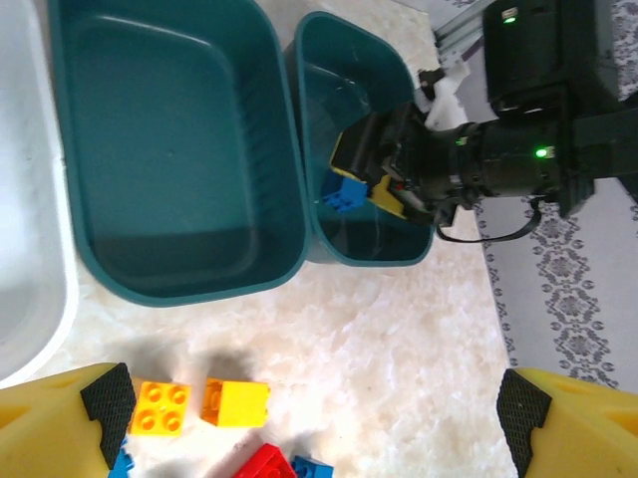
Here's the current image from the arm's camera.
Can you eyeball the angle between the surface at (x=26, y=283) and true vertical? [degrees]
81
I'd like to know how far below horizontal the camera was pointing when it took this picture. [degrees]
50
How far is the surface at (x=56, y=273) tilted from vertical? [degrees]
10
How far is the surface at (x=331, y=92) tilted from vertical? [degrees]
86
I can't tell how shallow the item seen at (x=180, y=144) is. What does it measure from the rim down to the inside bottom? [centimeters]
6.3
